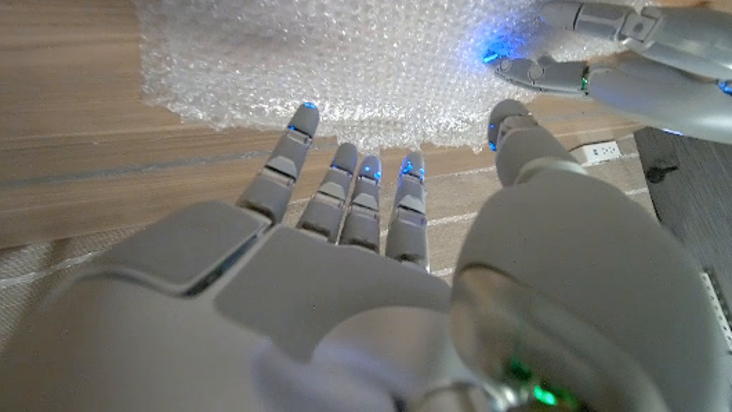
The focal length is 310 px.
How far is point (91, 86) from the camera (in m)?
0.227
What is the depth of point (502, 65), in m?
0.298
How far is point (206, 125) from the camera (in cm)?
30.8
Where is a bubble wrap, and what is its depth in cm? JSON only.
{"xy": [344, 11], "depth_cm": 21.0}
